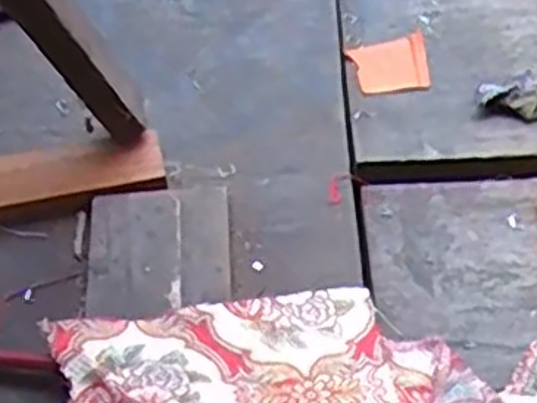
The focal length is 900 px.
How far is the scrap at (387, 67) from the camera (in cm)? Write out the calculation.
Opposite edges: (355, 77), (427, 58)
Actual size ≈ 6.7 cm
Size in pixels = sqrt((427 - 355)^2 + (77 - 58)^2) = 74 px
Depth = focal length * actual size / size in pixels = 900 * 6.7 / 74 = 81.5 cm
